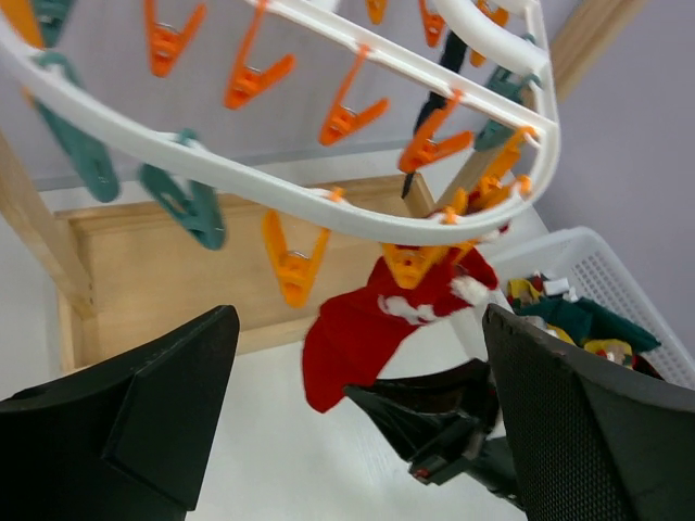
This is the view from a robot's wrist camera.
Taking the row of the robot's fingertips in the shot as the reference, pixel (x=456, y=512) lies below it.
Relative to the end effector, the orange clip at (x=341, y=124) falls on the left.
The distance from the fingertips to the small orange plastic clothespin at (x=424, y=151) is 17 centimeters.
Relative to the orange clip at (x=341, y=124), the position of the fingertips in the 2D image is lower.
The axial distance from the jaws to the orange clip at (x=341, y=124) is 17 centimeters.
